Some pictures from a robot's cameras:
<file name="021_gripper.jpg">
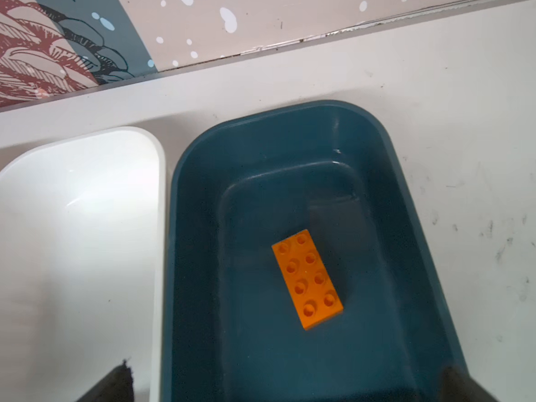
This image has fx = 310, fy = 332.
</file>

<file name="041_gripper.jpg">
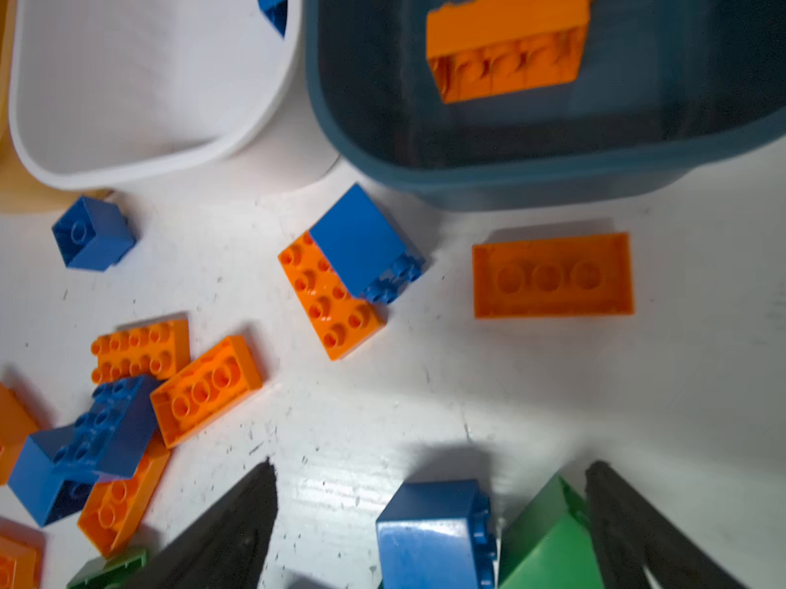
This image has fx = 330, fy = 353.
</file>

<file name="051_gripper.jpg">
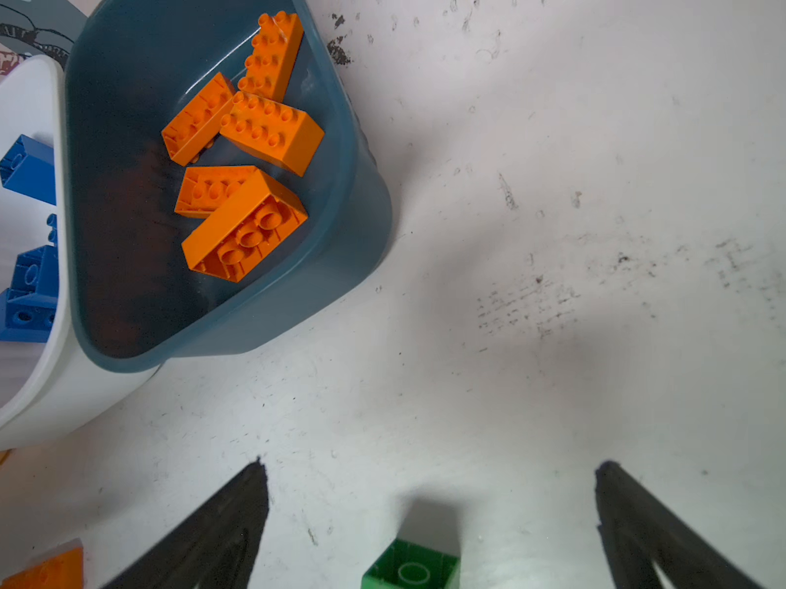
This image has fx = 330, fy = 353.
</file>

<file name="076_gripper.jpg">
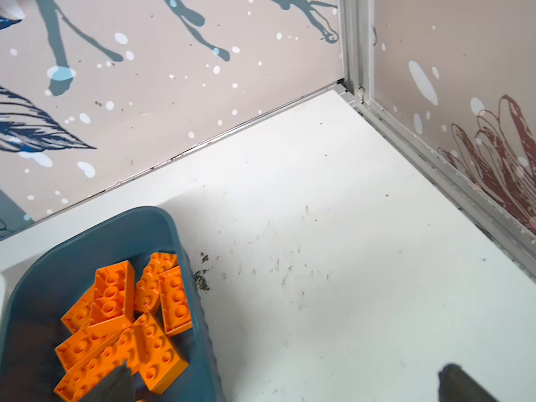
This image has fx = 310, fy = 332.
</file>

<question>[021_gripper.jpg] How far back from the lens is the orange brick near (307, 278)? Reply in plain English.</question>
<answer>23cm or so.</answer>
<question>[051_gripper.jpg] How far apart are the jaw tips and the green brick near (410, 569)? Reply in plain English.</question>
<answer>Roughly 7cm.</answer>
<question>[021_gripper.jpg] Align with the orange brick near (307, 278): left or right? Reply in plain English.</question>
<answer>It's right for the orange brick near (307, 278).</answer>
